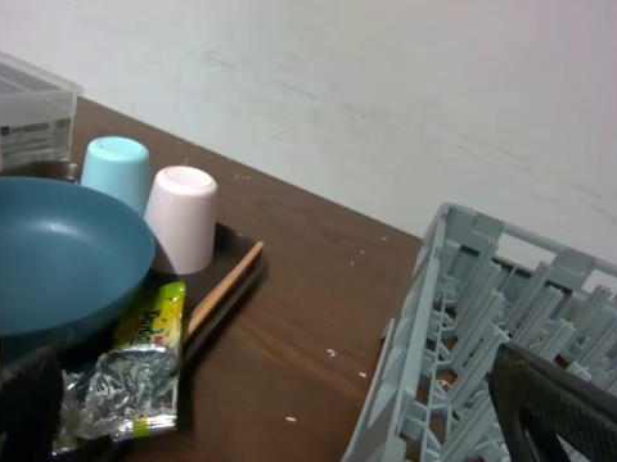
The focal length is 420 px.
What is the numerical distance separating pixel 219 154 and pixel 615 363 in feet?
1.840

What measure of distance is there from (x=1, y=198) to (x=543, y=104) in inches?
22.76

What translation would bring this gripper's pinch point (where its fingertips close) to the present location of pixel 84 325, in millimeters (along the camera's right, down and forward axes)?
(-130, 23, 151)

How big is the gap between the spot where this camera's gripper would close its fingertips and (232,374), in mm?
232

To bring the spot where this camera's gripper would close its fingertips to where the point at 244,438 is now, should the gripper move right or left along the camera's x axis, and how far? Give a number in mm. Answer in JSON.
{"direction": "left", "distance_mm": 35}

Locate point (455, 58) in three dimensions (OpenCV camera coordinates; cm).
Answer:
(17.6, -20.9, 51.4)

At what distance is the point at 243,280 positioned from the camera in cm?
39.4

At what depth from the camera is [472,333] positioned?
13.82 inches

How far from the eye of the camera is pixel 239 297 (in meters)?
0.378

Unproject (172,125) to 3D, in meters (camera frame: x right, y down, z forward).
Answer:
(-0.229, -0.178, 0.686)

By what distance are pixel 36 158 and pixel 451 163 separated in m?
0.506

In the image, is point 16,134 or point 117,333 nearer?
point 117,333

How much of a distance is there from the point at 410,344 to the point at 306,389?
111 millimetres

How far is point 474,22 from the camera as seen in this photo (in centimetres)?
49.9

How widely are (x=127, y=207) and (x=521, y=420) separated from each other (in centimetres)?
34.6

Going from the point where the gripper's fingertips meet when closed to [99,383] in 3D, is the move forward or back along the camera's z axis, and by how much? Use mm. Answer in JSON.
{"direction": "forward", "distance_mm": 153}

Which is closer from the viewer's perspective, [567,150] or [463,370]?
[463,370]

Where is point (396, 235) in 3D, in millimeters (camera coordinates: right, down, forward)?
(121, 6, 591)

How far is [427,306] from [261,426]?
137mm

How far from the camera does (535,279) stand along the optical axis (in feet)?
1.422

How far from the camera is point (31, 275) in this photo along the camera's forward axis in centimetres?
32.5

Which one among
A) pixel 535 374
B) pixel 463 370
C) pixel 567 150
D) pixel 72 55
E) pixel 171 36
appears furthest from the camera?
pixel 72 55

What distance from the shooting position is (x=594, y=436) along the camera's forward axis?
0.066m

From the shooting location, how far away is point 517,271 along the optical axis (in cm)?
46.5

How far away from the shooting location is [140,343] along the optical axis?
27.8cm

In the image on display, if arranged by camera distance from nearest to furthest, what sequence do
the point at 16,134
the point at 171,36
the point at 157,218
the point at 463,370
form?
1. the point at 463,370
2. the point at 157,218
3. the point at 16,134
4. the point at 171,36

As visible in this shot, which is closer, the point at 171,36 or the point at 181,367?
the point at 181,367
